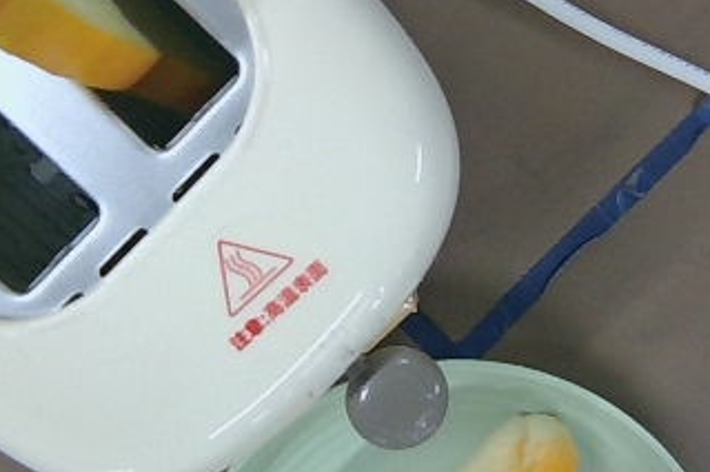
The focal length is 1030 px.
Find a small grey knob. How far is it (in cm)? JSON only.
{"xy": [398, 391], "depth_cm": 23.8}
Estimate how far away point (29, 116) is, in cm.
21.0
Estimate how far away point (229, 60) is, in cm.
23.2
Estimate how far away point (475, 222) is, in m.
0.370
